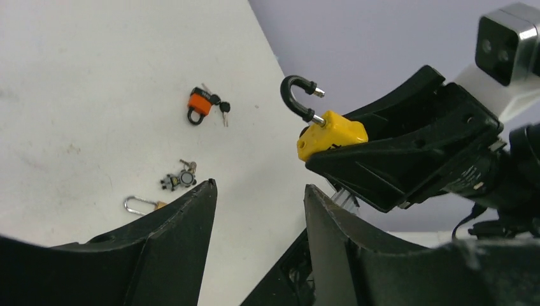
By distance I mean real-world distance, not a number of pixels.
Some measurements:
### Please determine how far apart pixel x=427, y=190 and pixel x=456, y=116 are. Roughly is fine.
The estimated distance from pixel x=456, y=116 to pixel x=427, y=190 is 0.06 meters.

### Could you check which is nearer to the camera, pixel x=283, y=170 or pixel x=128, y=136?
For pixel x=283, y=170 versus pixel x=128, y=136, closer to the camera is pixel x=128, y=136.

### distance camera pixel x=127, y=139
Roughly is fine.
The estimated depth of pixel x=127, y=139 from the camera is 0.43 meters.

